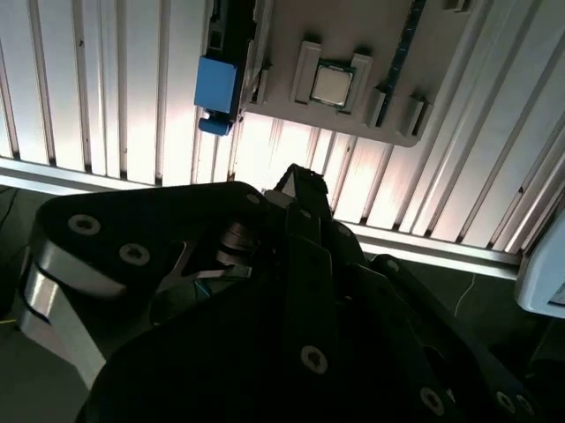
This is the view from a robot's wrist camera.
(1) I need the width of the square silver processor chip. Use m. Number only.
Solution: 0.031
